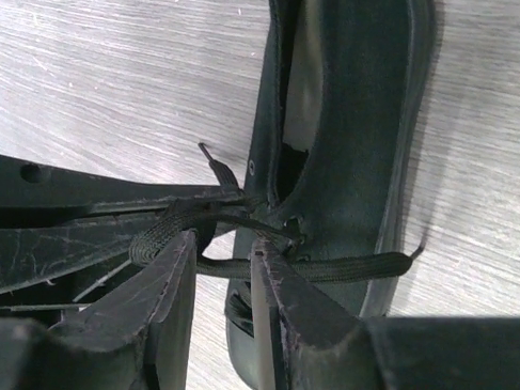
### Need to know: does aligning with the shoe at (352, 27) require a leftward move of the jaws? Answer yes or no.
no

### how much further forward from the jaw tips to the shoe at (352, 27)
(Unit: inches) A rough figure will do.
Estimated 3 in.

